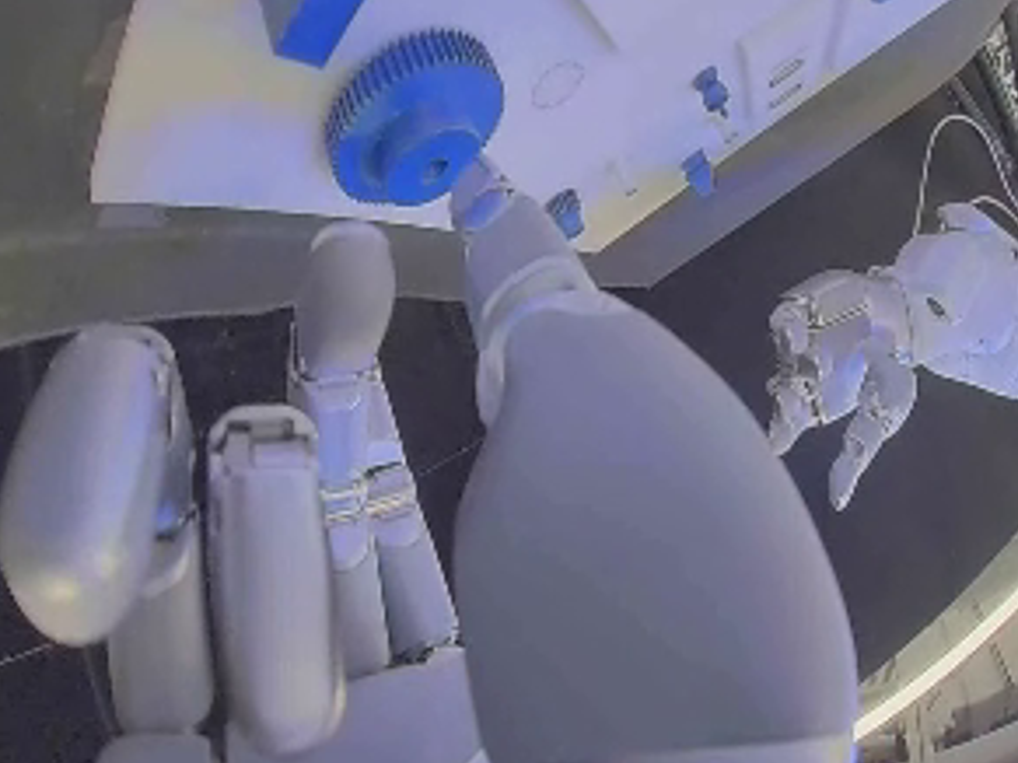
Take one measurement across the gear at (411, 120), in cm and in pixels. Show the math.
Physical size ≈ 5.5 cm
Opposite edges: (350, 196), (475, 41)
Size in the image = √((475 − 350)² + (196 − 41)²) = 199 px
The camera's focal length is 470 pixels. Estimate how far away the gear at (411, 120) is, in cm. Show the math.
Depth = focal length × physical size / size in the image = 470 × 5.5 / 199 = 13.0 cm
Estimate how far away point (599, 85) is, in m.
0.183
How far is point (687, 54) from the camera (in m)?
0.184
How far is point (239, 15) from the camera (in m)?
0.089
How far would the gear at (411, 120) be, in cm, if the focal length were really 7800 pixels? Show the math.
Depth = focal length × physical size / size in the image = 7800 × 5.5 / 199 = 215.6 cm
